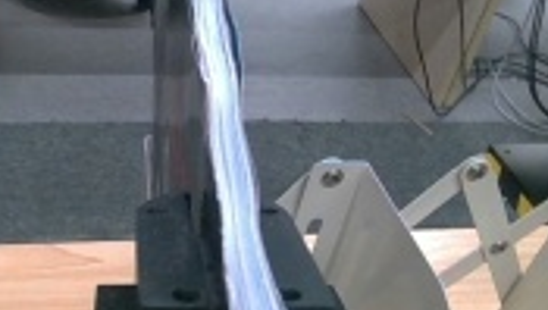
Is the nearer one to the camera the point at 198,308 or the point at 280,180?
the point at 198,308

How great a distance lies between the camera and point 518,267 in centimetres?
37.3

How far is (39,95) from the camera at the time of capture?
1.609 m

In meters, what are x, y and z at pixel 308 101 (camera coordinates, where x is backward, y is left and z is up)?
(-1.806, -0.078, 0.133)

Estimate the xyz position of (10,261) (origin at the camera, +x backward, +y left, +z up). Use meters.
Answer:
(-0.403, 0.165, -0.067)

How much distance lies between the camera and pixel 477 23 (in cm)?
177.2

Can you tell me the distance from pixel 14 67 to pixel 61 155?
370 mm

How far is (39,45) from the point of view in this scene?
5.847 ft

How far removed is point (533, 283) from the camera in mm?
368

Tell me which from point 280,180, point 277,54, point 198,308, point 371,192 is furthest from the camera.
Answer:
point 277,54

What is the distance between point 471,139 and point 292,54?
1.717 ft

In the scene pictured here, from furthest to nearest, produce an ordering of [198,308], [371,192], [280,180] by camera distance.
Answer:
[280,180] → [371,192] → [198,308]

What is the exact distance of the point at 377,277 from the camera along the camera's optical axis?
0.292m

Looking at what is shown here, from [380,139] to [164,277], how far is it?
1669 millimetres

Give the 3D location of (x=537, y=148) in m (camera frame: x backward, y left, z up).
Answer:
(-1.780, -0.611, 0.009)

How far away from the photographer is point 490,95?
6.556 feet

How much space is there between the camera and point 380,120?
1796mm

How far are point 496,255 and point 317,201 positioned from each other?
114mm

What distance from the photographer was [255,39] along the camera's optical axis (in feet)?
6.570

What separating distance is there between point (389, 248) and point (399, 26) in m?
1.826

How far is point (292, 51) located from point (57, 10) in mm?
686

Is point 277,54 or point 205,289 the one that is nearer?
point 205,289
